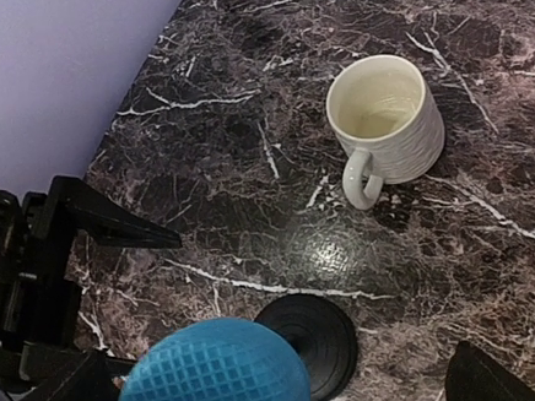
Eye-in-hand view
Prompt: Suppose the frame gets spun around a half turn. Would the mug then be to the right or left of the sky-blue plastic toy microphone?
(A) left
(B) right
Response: A

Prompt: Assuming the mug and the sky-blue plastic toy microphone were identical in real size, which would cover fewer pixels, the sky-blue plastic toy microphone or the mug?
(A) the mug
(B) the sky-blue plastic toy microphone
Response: A

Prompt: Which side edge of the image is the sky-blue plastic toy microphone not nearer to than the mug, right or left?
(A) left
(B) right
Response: B

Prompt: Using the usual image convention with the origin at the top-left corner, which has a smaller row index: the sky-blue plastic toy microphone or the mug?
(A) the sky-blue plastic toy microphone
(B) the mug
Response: B

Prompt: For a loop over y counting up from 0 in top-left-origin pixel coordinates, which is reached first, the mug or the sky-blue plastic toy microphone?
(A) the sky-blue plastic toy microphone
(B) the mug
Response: B

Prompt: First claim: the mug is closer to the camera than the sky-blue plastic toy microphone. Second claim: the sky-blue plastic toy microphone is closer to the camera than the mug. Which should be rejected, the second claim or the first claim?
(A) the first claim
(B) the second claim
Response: A

